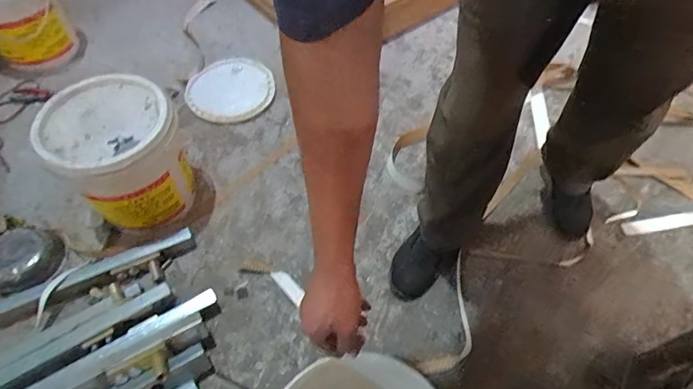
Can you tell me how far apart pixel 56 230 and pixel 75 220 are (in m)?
0.05

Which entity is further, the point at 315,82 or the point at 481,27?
the point at 481,27

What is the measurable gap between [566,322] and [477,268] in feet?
0.75

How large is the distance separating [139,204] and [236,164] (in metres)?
0.33

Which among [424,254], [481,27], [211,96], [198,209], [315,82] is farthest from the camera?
[211,96]

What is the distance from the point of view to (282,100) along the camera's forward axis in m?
1.38

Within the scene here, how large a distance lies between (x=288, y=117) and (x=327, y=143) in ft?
3.29

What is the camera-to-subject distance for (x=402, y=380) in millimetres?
671

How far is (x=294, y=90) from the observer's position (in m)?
0.36

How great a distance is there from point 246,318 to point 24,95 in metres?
1.07

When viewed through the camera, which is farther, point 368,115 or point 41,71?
point 41,71

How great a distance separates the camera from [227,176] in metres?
1.25

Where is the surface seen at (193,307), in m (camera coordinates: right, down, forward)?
(-0.332, 0.246, 0.939)

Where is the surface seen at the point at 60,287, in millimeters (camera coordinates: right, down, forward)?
(-639, 207, 968)

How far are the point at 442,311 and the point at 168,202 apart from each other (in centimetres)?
70.5

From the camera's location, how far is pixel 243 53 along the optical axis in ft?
4.99

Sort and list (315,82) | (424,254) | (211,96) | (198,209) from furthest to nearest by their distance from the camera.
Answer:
(211,96), (198,209), (424,254), (315,82)

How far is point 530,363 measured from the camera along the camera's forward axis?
3.140 feet

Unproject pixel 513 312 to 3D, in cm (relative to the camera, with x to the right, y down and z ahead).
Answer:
(39.2, 27.7, 101.7)

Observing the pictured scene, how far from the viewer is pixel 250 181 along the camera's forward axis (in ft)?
4.05

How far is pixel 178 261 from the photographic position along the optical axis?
1061 mm

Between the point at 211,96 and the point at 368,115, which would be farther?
the point at 211,96

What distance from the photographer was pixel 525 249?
1099 millimetres
